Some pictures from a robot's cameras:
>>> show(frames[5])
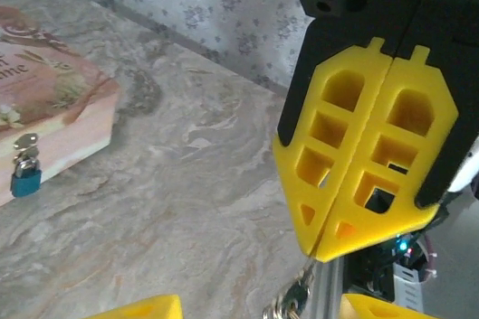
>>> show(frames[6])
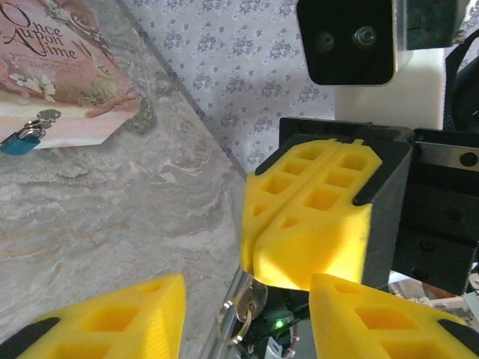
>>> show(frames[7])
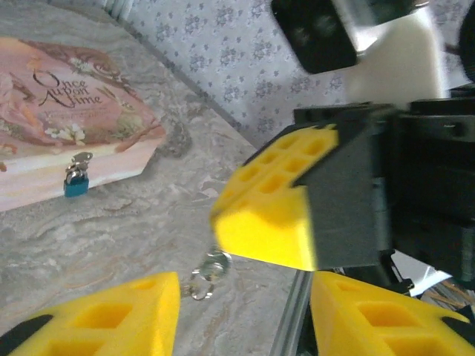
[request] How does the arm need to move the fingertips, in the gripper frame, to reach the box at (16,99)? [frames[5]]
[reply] 22.4 centimetres left, 0.0 centimetres up, 25.2 centimetres forward
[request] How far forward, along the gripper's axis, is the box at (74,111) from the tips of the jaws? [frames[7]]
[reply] around 25.7 centimetres
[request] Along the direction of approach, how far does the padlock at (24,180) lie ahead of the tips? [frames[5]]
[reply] around 22.6 centimetres
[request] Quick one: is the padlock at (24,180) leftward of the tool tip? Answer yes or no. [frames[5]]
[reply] yes
